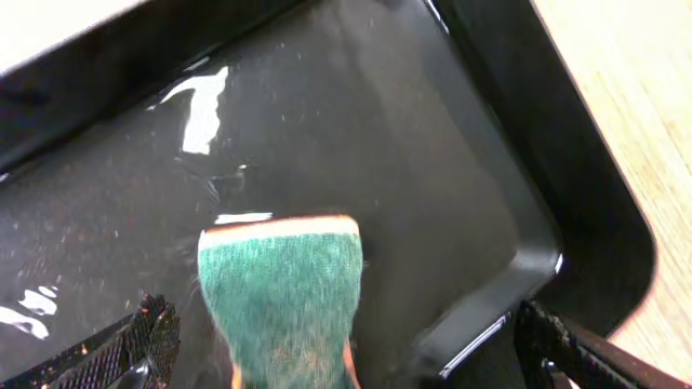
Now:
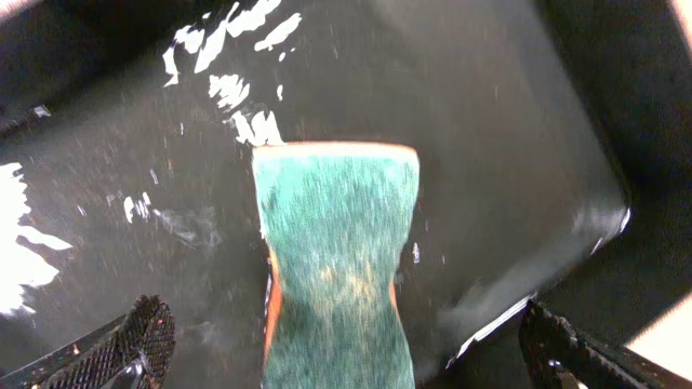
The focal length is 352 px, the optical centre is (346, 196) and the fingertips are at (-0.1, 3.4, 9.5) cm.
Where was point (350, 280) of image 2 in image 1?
[304, 354]
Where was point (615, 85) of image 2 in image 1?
[541, 143]
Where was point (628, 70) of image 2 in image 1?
[548, 130]
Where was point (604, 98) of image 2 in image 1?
[535, 155]
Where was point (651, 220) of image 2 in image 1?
[581, 265]
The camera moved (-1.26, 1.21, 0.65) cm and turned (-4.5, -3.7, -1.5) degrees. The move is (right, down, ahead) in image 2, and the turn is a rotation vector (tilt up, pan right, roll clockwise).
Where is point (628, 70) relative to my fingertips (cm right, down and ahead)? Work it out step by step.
Match in image 1: (548, 130)
Lens distortion: small
Corrected for the turn = (548, 130) rotated by (4.5, 3.7, 1.5) degrees = (586, 103)
Parallax in x = 586 − 628 = -42 px
Pixels from centre = 586 − 346 = 240 px
Depth = (focal length × move right − pixels from centre × move ahead) ÷ parallax = (352 × (-1.26) − 240 × 0.65) ÷ (-42) = (-443.52 − 156) ÷ (-42) = -599.52 ÷ (-42) = 14.3 cm
Right of the camera ≈ 11.6 cm
Down from the camera ≈ -5.2 cm
From the fingertips = (right, down, depth) − fingertips = (11.6, -5.2, 14.3) − (-0.1, 3.4, 9.5) = (11.7, -8.6, 4.8) cm
If I closed now, would that point be between the fingertips? no
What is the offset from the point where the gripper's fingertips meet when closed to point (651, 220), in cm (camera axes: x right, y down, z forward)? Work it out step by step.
Match in image 1: (581, 265)
Lens distortion: small
Corrected for the turn = (581, 265) rotated by (4.5, 3.7, 1.5) degrees = (610, 246)
Parallax in x = 610 − 651 = -41 px
Pixels from centre = 610 − 346 = 264 px
Depth = (focal length × move right − pixels from centre × move ahead) ÷ parallax = (352 × (-1.26) − 264 × 0.65) ÷ (-41) = (-443.52 − 171.6) ÷ (-41) = -615.12 ÷ (-41) = 15.0 cm
Right of the camera ≈ 13.2 cm
Down from the camera ≈ 1.1 cm
From the fingertips = (right, down, depth) − fingertips = (13.2, 1.1, 15.0) − (-0.1, 3.4, 9.5) = (13.3, -2.3, 5.5) cm
If I closed now, would that point be between the fingertips? no
